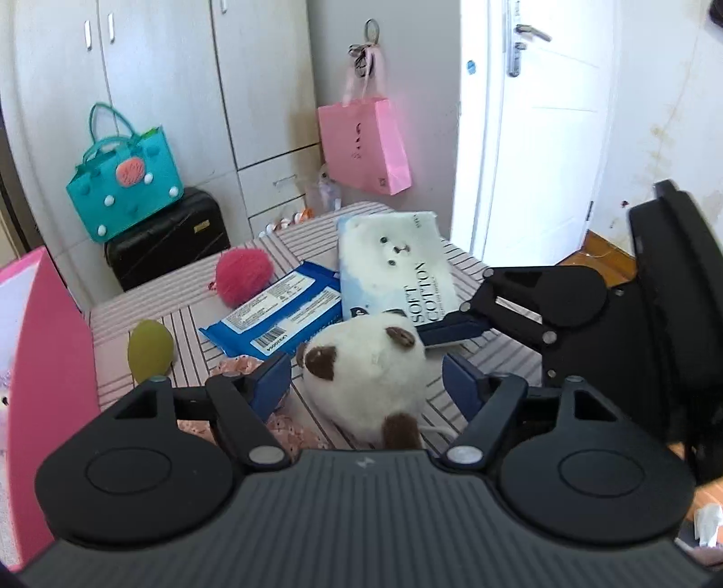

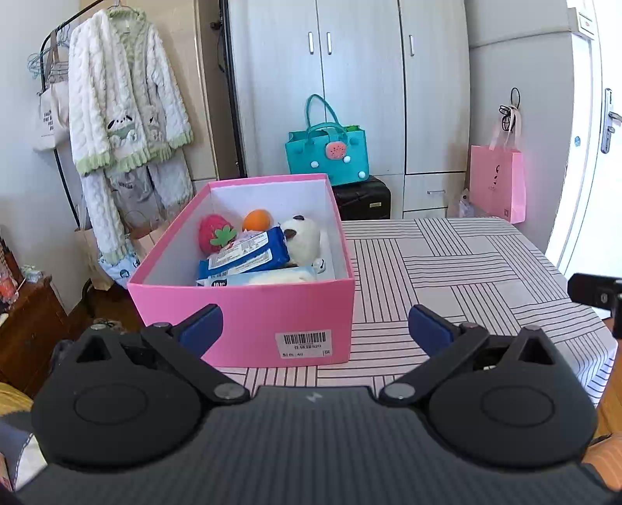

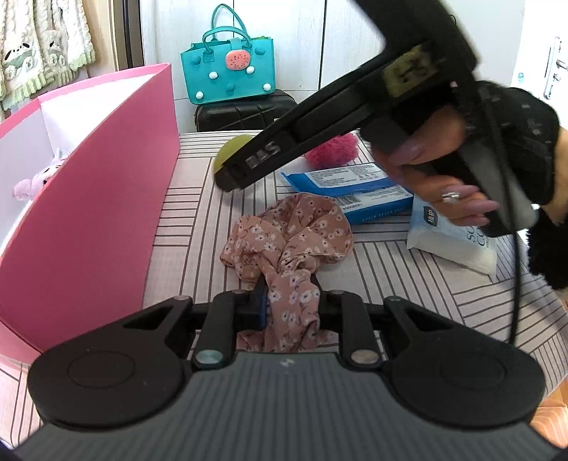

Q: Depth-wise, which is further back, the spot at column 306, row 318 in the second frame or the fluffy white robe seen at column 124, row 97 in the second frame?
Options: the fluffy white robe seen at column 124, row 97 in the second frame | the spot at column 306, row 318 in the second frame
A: the fluffy white robe seen at column 124, row 97 in the second frame
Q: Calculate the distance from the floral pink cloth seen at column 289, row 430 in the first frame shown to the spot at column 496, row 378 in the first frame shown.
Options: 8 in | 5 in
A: 5 in
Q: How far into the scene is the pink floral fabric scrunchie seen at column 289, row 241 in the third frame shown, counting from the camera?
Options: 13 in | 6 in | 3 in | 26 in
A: 6 in
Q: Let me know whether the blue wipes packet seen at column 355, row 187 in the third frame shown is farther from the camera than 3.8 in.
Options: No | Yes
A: Yes
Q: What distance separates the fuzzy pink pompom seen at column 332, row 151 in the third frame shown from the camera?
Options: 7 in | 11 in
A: 11 in
